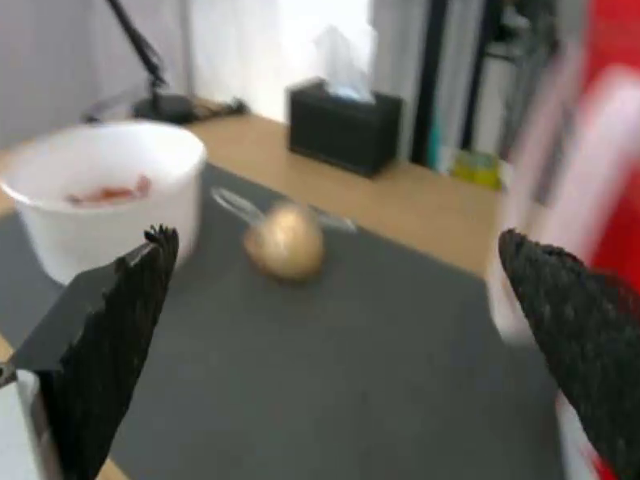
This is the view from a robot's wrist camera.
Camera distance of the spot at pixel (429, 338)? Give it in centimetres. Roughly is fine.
42 cm
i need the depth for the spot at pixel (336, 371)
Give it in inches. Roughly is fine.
15 in
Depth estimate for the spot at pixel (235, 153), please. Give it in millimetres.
791 mm
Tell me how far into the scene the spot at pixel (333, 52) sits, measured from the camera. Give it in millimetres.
756 mm
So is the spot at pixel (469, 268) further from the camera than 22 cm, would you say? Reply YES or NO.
YES
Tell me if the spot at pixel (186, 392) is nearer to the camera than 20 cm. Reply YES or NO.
NO
